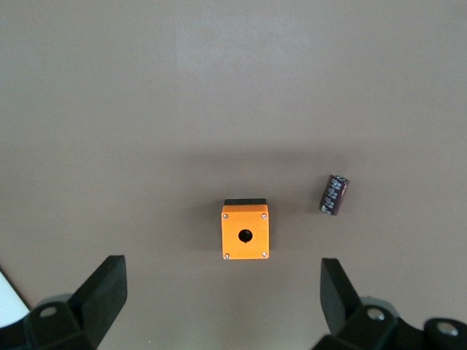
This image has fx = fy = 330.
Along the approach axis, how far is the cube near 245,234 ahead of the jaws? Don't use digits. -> thirty-five centimetres
